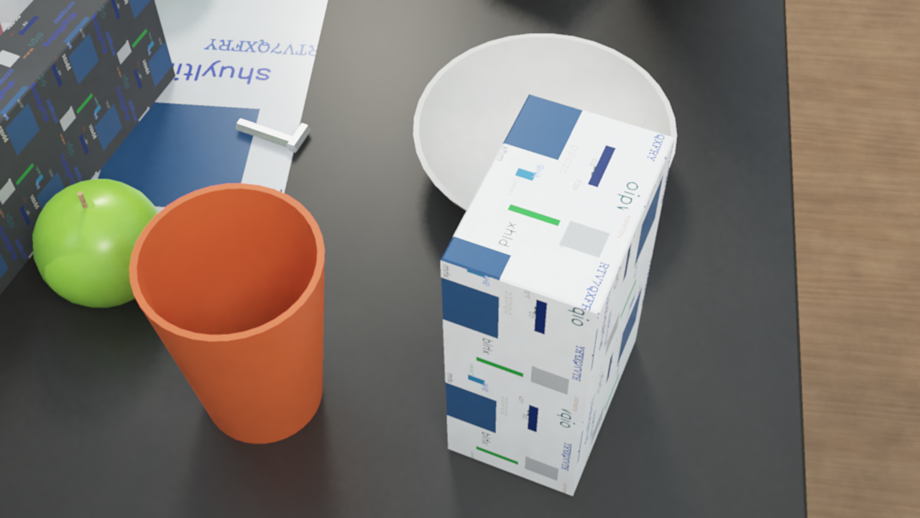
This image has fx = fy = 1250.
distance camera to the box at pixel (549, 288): 17.9 in
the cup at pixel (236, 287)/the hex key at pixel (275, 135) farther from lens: The hex key
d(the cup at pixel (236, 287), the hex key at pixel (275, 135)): 5.4 in
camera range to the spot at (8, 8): 30.2 in
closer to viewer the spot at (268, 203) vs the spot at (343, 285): The spot at (268, 203)
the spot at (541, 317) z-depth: 18.4 in
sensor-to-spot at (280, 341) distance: 20.1 in
